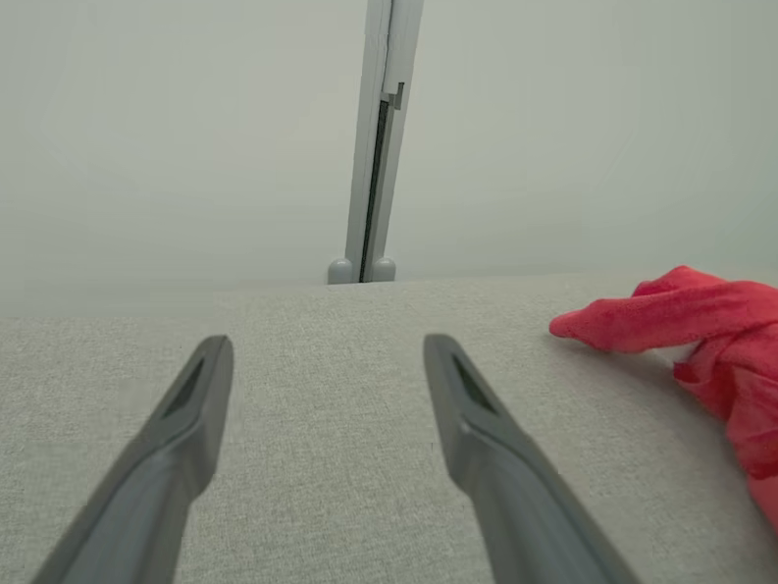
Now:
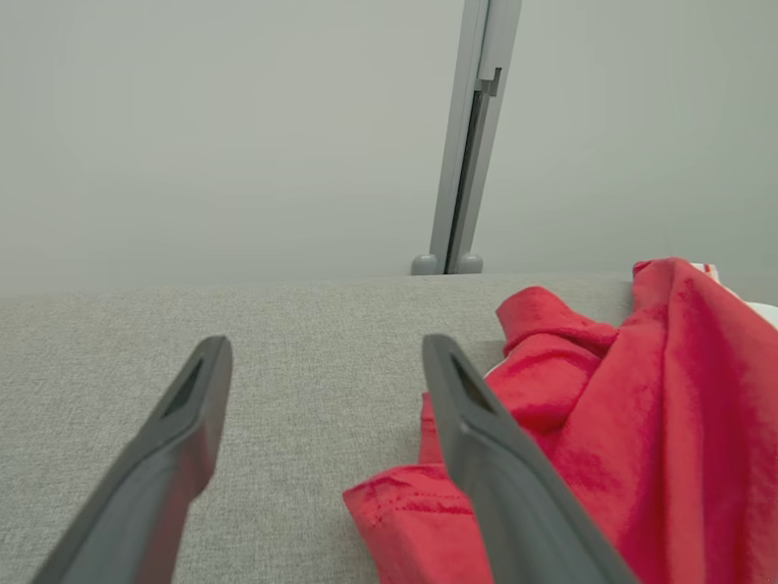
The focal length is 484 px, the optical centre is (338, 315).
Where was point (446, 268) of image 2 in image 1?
[362, 273]
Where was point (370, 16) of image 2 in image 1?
[275, 29]
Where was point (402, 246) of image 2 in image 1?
[315, 254]
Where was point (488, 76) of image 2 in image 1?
[392, 89]
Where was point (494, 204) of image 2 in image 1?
[404, 211]
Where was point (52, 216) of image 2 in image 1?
out of view
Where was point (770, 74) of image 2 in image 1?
[645, 91]
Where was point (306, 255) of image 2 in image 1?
[222, 263]
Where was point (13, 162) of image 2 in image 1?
out of view
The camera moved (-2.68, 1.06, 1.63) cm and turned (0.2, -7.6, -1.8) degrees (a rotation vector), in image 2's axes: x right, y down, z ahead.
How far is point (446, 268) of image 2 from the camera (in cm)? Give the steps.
Match in image 1: (362, 273)
Lens distortion: small
With the camera's turn undone = (362, 273) rotated by (-0.2, 7.6, 1.8) degrees = (428, 276)
Shift in x = 428 - 446 = -18 px
Pixels from centre = 428 - 338 = 90 px
Depth = (focal length · move right - pixels from centre · move ahead) / shift = (484 · (-2.68) - 90 · 1.63) / (-18) = (-1297.12 - 146.7) / (-18) = -1443.82 / (-18) = 80.2 cm
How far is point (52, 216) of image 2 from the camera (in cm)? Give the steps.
Match in image 1: out of view, so can't triangulate
Estimated depth ≈ 67.8 cm
